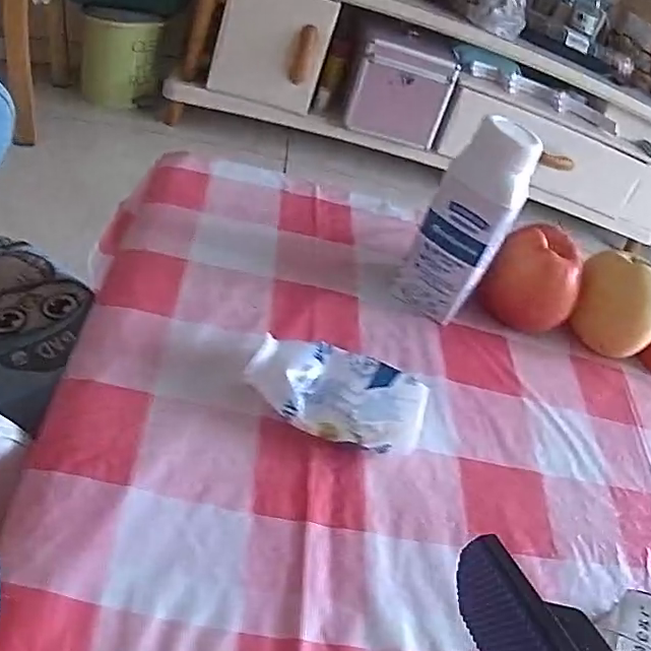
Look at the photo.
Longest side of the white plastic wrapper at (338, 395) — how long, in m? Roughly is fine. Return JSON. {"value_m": 0.09}
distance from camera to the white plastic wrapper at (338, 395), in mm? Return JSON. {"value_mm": 307}
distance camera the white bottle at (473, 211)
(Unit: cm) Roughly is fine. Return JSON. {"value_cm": 33}
